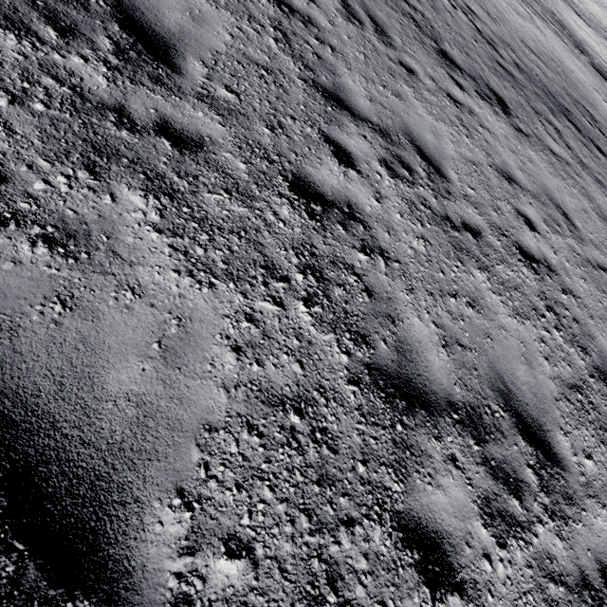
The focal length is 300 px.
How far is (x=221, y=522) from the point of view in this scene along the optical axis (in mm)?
1707

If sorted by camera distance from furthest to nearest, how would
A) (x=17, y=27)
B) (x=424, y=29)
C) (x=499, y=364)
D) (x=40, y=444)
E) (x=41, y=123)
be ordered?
(x=424, y=29)
(x=499, y=364)
(x=17, y=27)
(x=41, y=123)
(x=40, y=444)

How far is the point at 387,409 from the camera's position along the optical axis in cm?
255

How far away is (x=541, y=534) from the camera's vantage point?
274 centimetres

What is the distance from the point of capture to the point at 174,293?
2.13 m

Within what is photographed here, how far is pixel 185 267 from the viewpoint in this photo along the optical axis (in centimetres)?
225

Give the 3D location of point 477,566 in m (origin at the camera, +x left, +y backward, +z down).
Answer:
(-1.33, -2.32, 2.01)

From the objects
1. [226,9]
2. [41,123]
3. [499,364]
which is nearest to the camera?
[41,123]

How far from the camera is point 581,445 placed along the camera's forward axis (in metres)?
3.55

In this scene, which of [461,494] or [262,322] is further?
[461,494]

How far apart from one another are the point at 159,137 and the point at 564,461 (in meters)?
5.23

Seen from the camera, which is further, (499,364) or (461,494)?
(499,364)

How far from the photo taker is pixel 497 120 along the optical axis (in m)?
7.45

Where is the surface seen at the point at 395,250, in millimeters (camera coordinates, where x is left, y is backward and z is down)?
(-1064, -3527, -612)

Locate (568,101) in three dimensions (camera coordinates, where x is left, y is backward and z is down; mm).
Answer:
(-11130, -12742, -8501)

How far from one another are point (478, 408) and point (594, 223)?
7.47 metres

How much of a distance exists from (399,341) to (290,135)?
2.65 meters

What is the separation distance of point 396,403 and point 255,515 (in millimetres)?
1422

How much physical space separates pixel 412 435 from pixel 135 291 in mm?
2414

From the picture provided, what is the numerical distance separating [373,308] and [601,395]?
3876 millimetres

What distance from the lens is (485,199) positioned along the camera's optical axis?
524 cm

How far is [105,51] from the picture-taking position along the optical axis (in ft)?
9.15

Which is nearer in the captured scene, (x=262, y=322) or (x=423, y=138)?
(x=262, y=322)
